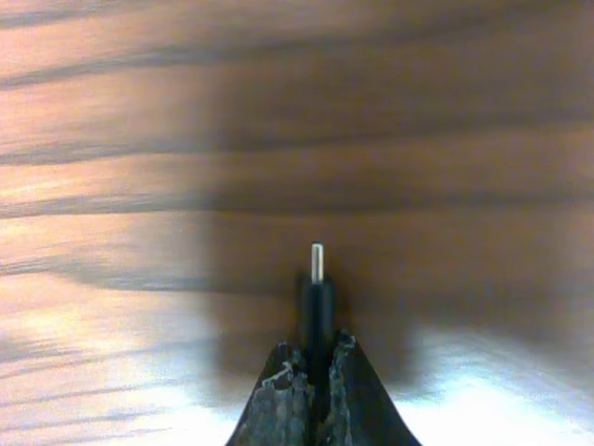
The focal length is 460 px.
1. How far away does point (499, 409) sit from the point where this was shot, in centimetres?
9.5 centimetres
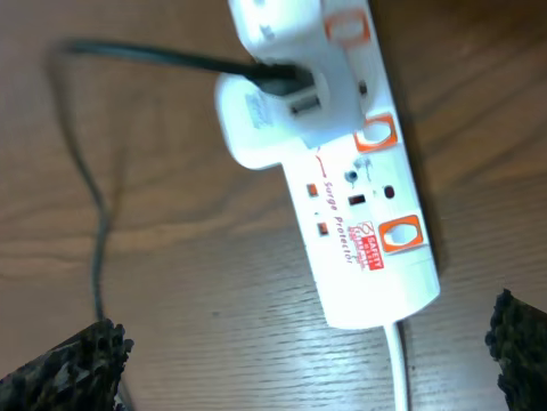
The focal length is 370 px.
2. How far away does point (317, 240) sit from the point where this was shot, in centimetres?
20.7 centimetres
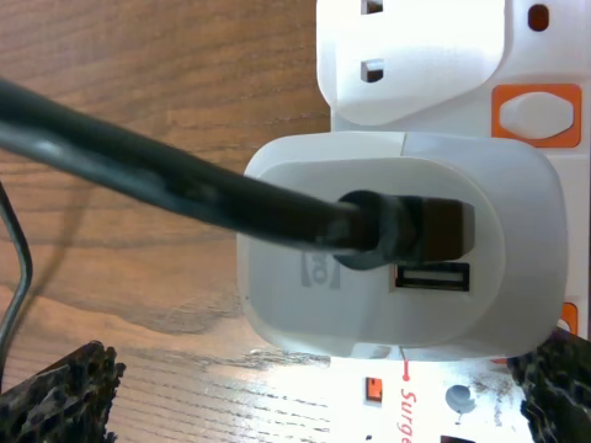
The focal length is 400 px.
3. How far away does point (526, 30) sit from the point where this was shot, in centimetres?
9.6 centimetres
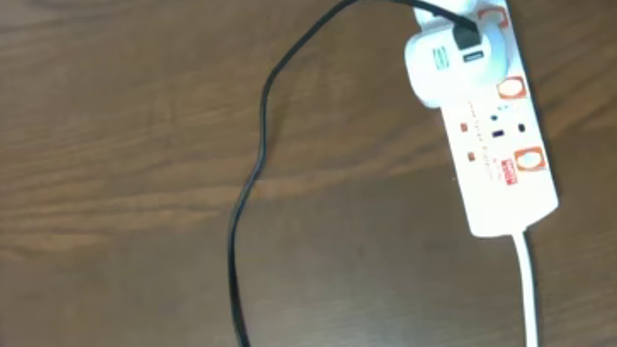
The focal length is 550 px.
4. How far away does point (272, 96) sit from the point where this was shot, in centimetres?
47.4 centimetres
